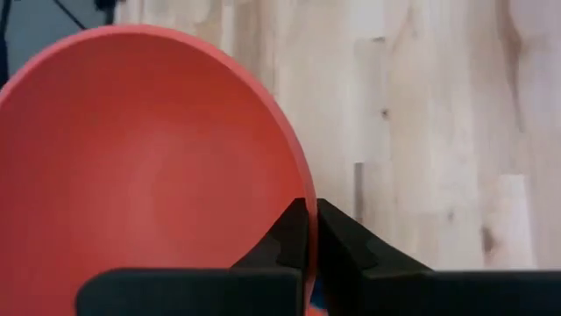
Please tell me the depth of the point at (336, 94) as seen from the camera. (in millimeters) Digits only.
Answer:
356
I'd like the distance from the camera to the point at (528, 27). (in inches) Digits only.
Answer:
12.5
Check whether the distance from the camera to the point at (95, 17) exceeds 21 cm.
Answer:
yep
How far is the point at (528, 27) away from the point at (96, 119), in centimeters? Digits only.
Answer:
43.0
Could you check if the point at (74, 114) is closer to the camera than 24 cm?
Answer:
yep
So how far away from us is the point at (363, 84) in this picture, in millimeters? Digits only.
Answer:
350
